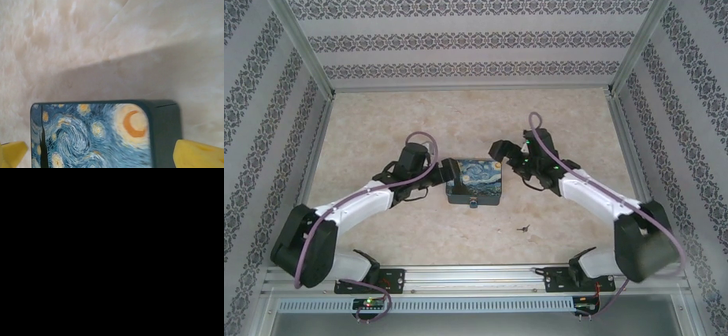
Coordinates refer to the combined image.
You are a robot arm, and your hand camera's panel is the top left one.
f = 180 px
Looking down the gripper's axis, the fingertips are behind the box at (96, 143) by 1.9 in.
